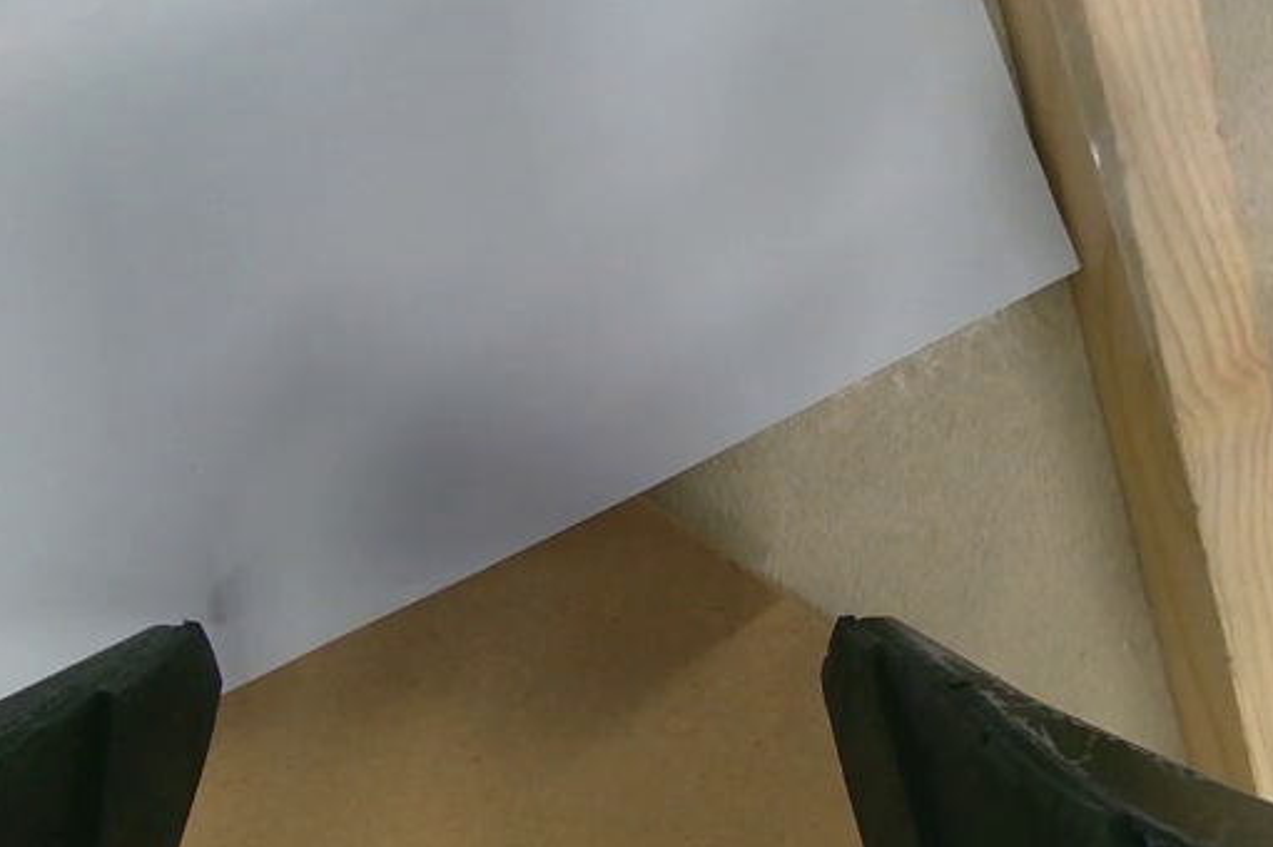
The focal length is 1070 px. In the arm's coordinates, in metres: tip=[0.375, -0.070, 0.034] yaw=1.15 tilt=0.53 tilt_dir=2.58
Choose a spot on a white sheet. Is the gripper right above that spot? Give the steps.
White sheet: pixel (173, 230)
Going straight down, the gripper lands at: (521, 590)
Offset right in the image ≈ -0.046 m
Offset up in the image ≈ 0.054 m
Image right, in the arm's axes = (cos(yaw), sin(yaw)) = (cos(1.15), sin(1.15)) = (0.408, 0.913)
Image up, in the arm's axes = (-sin(yaw), cos(yaw)) = (-0.913, 0.408)
Move = offset right × image right + offset up × image up = -0.046 × (0.408, 0.913) + 0.054 × (-0.913, 0.408) = (-0.068, -0.020) m
Target = tip + move = (0.375, -0.070) + (-0.068, -0.020) = (0.307, -0.090) m
Distance to move = √((-0.068)² + (-0.020)²) = 0.071 m
Lined up (within 0.02 m)? 0.071 ≥ 0.02, so no
